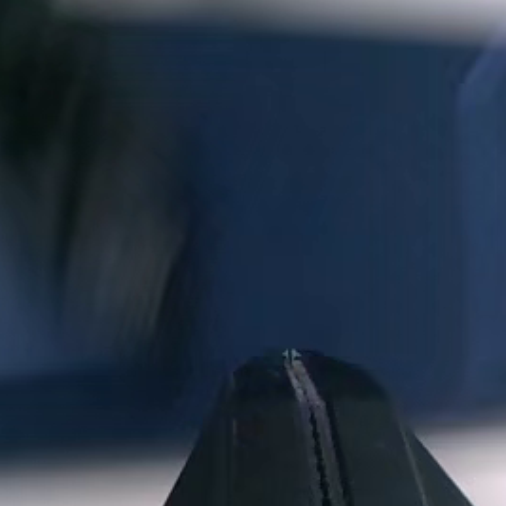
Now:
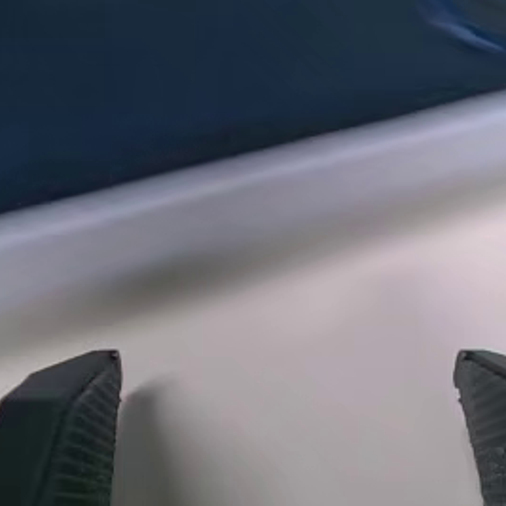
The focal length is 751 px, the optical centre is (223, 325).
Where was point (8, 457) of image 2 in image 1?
on the gripper
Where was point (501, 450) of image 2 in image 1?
on the gripper
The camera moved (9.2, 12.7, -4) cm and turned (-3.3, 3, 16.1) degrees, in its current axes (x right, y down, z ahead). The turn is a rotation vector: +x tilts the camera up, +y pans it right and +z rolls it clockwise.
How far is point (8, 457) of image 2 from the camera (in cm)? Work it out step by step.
Same point in image 1: it moves with the camera, so can't triangulate
Depth ~ 6.9 cm
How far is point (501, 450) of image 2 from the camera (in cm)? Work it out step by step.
Same point in image 1: it moves with the camera, so can't triangulate
Depth ~ 8.7 cm
